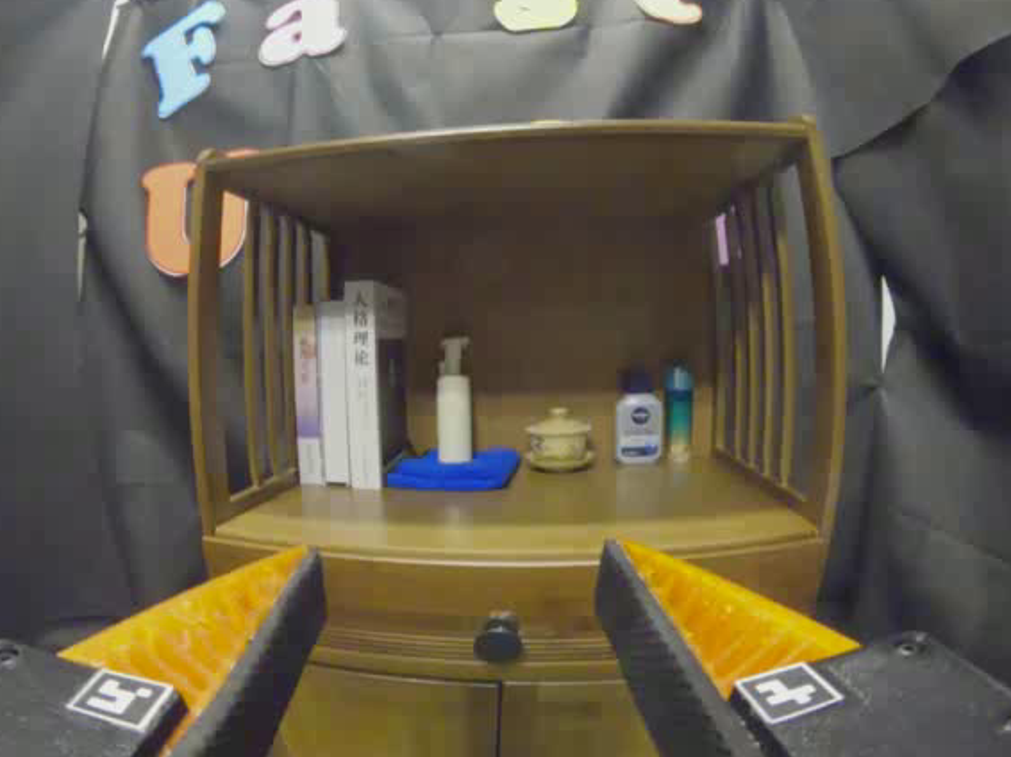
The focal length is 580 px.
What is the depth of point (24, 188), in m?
0.96
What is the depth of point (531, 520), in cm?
51.3
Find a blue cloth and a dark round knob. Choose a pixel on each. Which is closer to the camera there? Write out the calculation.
Blue cloth: at (417, 474), depth ≈ 64.5 cm
Dark round knob: at (495, 640), depth ≈ 37.0 cm
Depths: 37.0 < 64.5
Closer: dark round knob
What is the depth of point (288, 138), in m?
1.14
